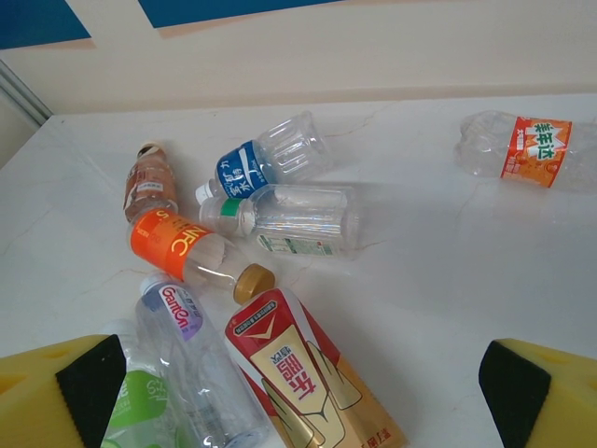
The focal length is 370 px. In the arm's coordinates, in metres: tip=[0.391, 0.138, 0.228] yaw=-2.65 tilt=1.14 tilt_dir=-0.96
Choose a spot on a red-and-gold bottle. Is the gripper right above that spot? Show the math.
Red-and-gold bottle: pixel (298, 373)
Where the gripper would land: (367, 438)
Gap right in the image: about -0.040 m
Gap up in the image: about 0.038 m
Image right, in the arm's axes = (cos(yaw), sin(yaw)) = (cos(-2.65), sin(-2.65)) = (-0.882, -0.472)
Image up, in the arm's axes = (-sin(yaw), cos(yaw)) = (0.472, -0.882)
Move = gap right * image right + gap up * image up = -0.040 * (-0.882, -0.472) + 0.038 * (0.472, -0.882) = (0.053, -0.015) m
New position = tip + move = (0.391, 0.138) + (0.053, -0.015) = (0.444, 0.123) m
Length of the move = sqrt(0.053^2 + (-0.015)^2) = 0.055 m
Lined up (within 0.02 m)? 0.055 >= 0.02, so no
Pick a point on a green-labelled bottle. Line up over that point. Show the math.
Green-labelled bottle: pixel (135, 416)
Where the gripper would land: (367, 438)
Gap right in the image: about -0.165 m
Gap up in the image: about 0.019 m
Image right, in the arm's axes = (cos(yaw), sin(yaw)) = (cos(-2.65), sin(-2.65)) = (-0.882, -0.472)
Image up, in the arm's axes = (-sin(yaw), cos(yaw)) = (0.472, -0.882)
Move = gap right * image right + gap up * image up = -0.165 * (-0.882, -0.472) + 0.019 * (0.472, -0.882) = (0.154, 0.061) m
New position = tip + move = (0.391, 0.138) + (0.154, 0.061) = (0.545, 0.199) m
Length of the move = sqrt(0.154^2 + 0.061^2) = 0.166 m
Lined up to begin with (within 0.02 m)? 0.166 >= 0.02, so no
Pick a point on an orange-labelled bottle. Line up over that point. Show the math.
Orange-labelled bottle: pixel (181, 247)
Where the gripper would land: (367, 438)
Gap right in the image: about -0.154 m
Gap up in the image: about 0.159 m
Image right, in the arm's axes = (cos(yaw), sin(yaw)) = (cos(-2.65), sin(-2.65)) = (-0.882, -0.472)
Image up, in the arm's axes = (-sin(yaw), cos(yaw)) = (0.472, -0.882)
Move = gap right * image right + gap up * image up = -0.154 * (-0.882, -0.472) + 0.159 * (0.472, -0.882) = (0.211, -0.068) m
New position = tip + move = (0.391, 0.138) + (0.211, -0.068) = (0.602, 0.070) m
Length of the move = sqrt(0.211^2 + (-0.068)^2) = 0.222 m
Lined up to begin with (within 0.02 m)? 0.222 >= 0.02, so no
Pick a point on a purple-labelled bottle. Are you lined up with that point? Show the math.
Purple-labelled bottle: pixel (187, 345)
Where the gripper would land: (367, 438)
Gap right in the image: about -0.135 m
Gap up in the image: about 0.069 m
Image right, in the arm's axes = (cos(yaw), sin(yaw)) = (cos(-2.65), sin(-2.65)) = (-0.882, -0.472)
Image up, in the arm's axes = (-sin(yaw), cos(yaw)) = (0.472, -0.882)
Move = gap right * image right + gap up * image up = -0.135 * (-0.882, -0.472) + 0.069 * (0.472, -0.882) = (0.152, 0.003) m
New position = tip + move = (0.391, 0.138) + (0.152, 0.003) = (0.543, 0.141) m
Length of the move = sqrt(0.152^2 + 0.003^2) = 0.152 m
Lined up (within 0.02 m)? 0.152 >= 0.02, so no
